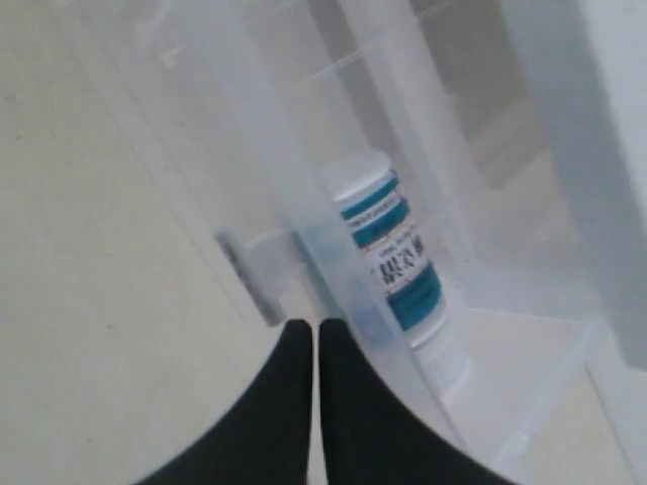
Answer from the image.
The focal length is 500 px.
> If I'm looking through this camera, how far away is the spot at <604, 213>?
5 inches.
> Can you tell me which is farther away, the spot at <568, 110> or the white handle at <253, 272>?
The white handle at <253, 272>.
> Find the distance between the spot at <296, 360> and the camera.
4 inches.
> camera distance: the spot at <199, 395> less than the spot at <592, 382>?
Yes.
> From this vantage point, how far off is the spot at <99, 359>?
11 inches.
> Report the depth value at the spot at <122, 419>.
11 inches.
> How far apart, point to point, are the spot at <568, 110> and the spot at <199, 395>?
10 inches.
